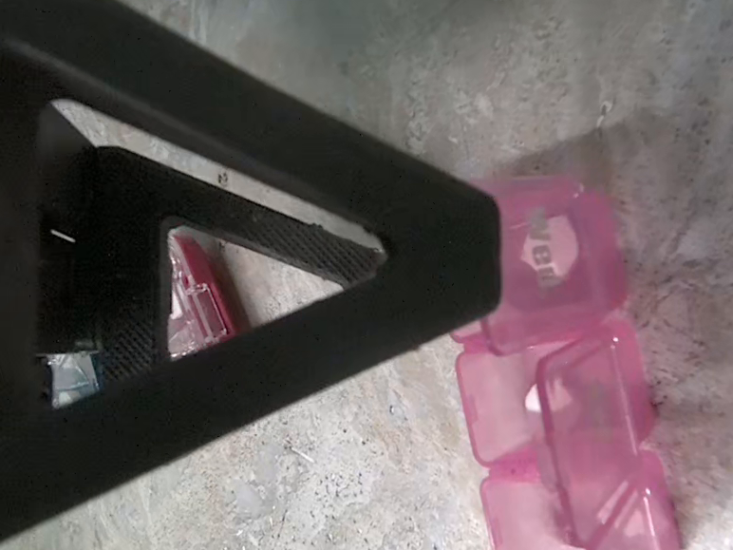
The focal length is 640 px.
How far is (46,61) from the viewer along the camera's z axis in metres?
0.070

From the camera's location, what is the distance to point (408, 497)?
19.6 cm

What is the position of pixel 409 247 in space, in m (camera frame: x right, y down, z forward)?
(0.006, -0.003, 0.084)

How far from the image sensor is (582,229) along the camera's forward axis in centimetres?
14.9

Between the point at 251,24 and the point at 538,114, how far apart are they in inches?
4.46

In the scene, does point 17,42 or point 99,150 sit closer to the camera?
point 17,42

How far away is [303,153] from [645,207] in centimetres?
9.6

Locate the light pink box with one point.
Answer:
(565, 413)

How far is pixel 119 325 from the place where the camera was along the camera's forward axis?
151 millimetres

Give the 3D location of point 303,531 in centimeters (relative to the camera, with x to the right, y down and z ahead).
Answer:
(-2.3, 8.7, 22.9)

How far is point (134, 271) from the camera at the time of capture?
0.153m

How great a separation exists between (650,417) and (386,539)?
9.6 cm

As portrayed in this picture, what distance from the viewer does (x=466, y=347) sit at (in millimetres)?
158

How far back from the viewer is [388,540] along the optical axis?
0.202 meters

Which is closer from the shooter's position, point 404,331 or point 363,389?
point 404,331

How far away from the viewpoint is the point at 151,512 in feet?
0.978

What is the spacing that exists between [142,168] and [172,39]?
0.087 m

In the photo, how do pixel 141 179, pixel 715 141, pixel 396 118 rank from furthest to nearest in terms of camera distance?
pixel 396 118 → pixel 141 179 → pixel 715 141
